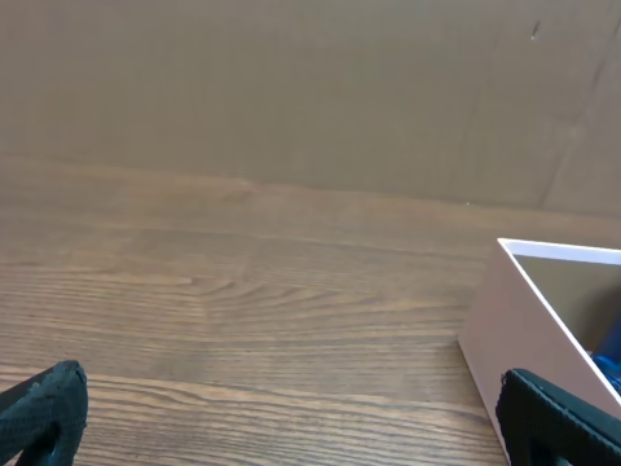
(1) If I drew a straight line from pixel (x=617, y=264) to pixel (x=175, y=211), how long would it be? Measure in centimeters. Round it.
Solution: 44 centimeters.
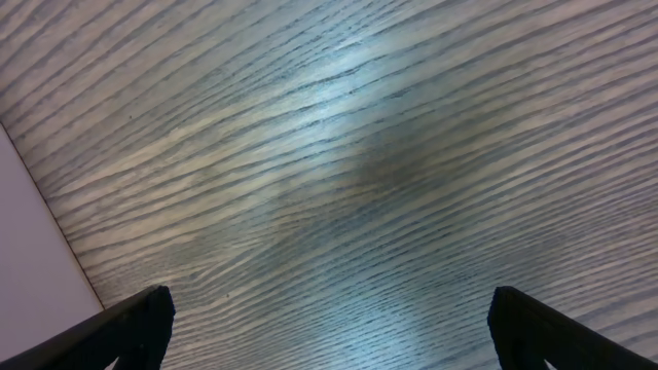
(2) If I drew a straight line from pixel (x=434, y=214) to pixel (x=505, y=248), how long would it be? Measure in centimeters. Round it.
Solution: 4 centimeters.
